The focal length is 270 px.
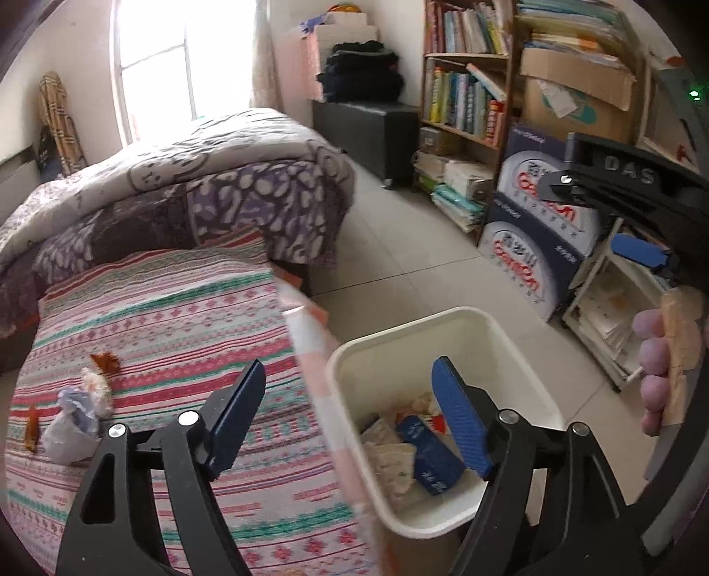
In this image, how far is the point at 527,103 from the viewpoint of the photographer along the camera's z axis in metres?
0.500

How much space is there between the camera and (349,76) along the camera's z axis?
49.81 inches

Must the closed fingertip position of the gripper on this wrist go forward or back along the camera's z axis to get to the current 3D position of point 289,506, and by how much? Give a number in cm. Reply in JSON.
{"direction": "forward", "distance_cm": 4.5}

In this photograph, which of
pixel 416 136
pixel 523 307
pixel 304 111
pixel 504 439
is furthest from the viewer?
pixel 304 111

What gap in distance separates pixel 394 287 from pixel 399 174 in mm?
692

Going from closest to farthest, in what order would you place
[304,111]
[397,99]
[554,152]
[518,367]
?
[518,367]
[554,152]
[397,99]
[304,111]

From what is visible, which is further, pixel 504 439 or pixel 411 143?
pixel 411 143

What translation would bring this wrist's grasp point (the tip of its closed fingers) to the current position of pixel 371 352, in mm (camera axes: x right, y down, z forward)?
(26, 33, 180)

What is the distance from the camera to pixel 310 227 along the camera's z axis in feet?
1.666

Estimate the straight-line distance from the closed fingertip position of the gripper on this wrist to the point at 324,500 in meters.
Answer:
0.149

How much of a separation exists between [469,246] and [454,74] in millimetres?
684

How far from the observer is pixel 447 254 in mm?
868

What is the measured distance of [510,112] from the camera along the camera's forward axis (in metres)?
0.562

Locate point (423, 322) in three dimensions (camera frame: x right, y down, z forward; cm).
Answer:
(9.1, 3.6, 32.2)

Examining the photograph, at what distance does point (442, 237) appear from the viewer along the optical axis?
938mm

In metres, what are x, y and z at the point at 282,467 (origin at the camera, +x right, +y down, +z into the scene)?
(-0.059, 0.154, 0.201)

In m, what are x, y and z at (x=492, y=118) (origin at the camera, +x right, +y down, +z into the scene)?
(0.449, -0.550, 0.639)

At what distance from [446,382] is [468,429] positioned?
25 mm

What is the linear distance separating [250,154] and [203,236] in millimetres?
198

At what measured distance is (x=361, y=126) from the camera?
1205 mm

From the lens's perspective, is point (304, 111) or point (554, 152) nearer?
point (554, 152)

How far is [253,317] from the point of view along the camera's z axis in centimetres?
32.9

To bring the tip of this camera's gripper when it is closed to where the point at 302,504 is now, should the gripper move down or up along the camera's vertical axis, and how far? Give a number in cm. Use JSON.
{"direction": "down", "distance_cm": 14.3}

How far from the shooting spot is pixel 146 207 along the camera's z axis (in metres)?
0.418

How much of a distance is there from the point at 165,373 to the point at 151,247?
311mm

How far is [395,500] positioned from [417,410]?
0.578 feet

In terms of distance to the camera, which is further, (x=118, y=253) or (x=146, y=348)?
(x=118, y=253)
